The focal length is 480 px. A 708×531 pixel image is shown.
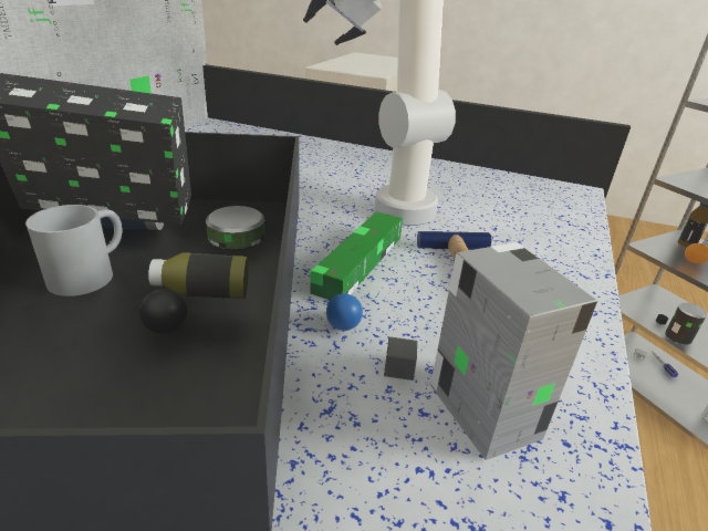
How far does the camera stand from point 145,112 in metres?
0.557

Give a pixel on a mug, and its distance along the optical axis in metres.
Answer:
(73,250), 0.560 metres

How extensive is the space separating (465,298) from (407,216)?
1.308ft

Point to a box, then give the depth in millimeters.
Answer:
(507, 345), 371 millimeters

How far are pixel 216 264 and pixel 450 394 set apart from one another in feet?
0.932

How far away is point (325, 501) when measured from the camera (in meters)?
0.384

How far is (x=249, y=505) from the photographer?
0.327 meters

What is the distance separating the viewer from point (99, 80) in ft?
3.127

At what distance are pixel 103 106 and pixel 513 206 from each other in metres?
0.687

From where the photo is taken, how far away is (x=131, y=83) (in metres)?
1.028

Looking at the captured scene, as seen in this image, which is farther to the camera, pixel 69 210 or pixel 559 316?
pixel 69 210

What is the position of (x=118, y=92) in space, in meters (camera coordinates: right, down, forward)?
(-0.279, -0.206, 0.576)

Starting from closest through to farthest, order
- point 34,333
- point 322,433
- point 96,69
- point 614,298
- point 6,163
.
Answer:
point 322,433
point 34,333
point 6,163
point 614,298
point 96,69

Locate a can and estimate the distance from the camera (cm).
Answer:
[236,228], 68.6 cm

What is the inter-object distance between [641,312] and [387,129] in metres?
1.271

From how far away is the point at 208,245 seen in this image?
2.332 ft

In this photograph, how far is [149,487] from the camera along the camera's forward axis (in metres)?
0.310

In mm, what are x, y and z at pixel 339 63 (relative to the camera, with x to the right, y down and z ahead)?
(-67, -909, 2182)

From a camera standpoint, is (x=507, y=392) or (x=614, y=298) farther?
(x=614, y=298)

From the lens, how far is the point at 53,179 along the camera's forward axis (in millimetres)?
599
